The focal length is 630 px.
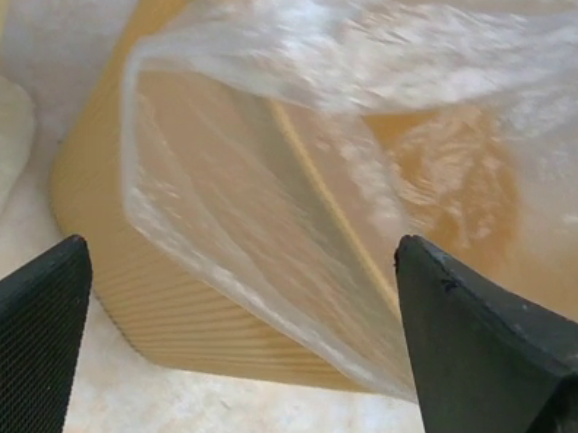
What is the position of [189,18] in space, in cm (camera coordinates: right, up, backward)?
(-2.9, 5.7, -17.7)

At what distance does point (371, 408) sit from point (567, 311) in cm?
28.0

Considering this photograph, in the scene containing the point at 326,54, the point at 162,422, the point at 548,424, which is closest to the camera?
the point at 548,424

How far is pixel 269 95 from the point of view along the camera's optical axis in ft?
0.577

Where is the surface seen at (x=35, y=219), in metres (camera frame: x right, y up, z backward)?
(-0.177, -0.002, -0.429)

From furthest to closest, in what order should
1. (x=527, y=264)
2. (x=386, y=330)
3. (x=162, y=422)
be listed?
(x=162, y=422), (x=527, y=264), (x=386, y=330)

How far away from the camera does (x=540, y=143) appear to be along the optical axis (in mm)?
337

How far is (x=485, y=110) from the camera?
0.343 meters

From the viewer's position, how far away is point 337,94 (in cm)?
18.1

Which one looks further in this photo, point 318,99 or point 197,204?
point 197,204

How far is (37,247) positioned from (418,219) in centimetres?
25.8

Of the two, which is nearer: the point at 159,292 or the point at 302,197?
the point at 302,197

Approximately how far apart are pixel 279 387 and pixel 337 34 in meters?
0.376

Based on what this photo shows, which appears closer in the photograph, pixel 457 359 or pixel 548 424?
pixel 548 424

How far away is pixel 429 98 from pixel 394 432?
16.67 inches

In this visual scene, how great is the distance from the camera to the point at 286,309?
21.3cm

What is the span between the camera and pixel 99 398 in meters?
0.427

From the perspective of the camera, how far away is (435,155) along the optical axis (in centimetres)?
33.8

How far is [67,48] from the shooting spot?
1.544 feet

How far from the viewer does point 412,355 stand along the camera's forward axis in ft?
0.457

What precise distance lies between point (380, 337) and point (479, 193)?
0.540 feet

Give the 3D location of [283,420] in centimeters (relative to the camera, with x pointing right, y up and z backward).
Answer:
(-0.5, -15.7, -50.1)
